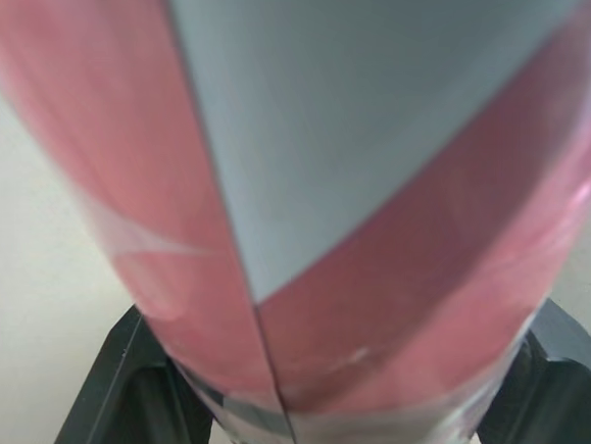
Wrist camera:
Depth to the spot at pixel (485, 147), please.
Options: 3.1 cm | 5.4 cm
5.4 cm
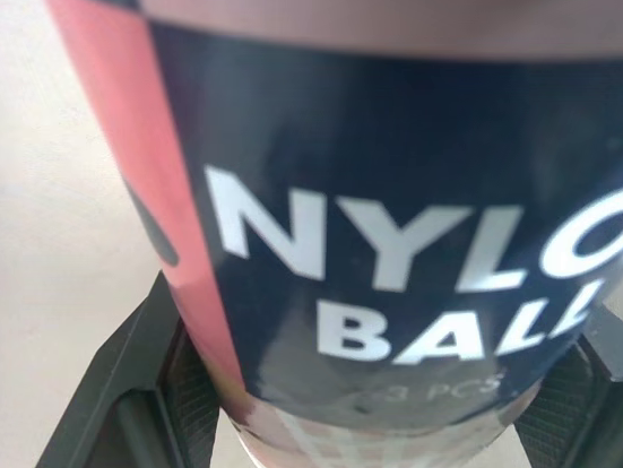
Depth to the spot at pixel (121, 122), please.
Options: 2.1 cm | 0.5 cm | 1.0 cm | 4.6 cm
4.6 cm
